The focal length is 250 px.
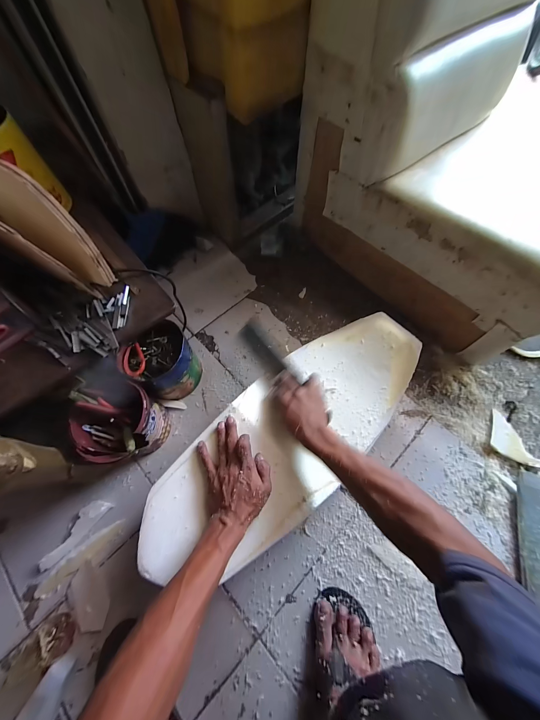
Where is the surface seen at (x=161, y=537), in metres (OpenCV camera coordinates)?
(-0.175, 0.287, 0.405)

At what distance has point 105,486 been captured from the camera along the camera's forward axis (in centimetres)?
55.0

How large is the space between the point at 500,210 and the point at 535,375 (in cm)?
52.3

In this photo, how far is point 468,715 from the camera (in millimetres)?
175

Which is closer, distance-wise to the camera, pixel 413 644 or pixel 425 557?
pixel 425 557

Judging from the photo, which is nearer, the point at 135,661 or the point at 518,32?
the point at 135,661

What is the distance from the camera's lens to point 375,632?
463 millimetres

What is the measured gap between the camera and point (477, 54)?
0.530 metres

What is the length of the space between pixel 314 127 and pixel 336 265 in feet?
1.157

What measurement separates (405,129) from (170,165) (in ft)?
1.902

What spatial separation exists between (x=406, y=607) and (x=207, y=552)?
42.1 centimetres

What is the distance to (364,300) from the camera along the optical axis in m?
0.793

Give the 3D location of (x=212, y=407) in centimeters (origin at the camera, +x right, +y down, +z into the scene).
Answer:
(-14.4, 11.9, 63.2)

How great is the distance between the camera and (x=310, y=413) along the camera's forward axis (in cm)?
44.3

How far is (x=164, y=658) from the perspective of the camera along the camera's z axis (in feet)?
0.845

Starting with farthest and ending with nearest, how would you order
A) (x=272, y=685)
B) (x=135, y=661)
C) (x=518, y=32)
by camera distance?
(x=518, y=32) → (x=272, y=685) → (x=135, y=661)

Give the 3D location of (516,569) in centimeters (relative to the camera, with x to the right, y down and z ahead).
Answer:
(48.8, 41.5, 49.7)

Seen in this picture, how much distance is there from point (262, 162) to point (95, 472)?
978mm

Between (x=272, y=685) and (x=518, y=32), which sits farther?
(x=518, y=32)

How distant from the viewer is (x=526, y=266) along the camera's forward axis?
1.458 feet

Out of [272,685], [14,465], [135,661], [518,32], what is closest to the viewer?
[135,661]

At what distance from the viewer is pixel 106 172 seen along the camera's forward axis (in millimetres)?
597

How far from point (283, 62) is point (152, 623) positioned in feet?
3.053
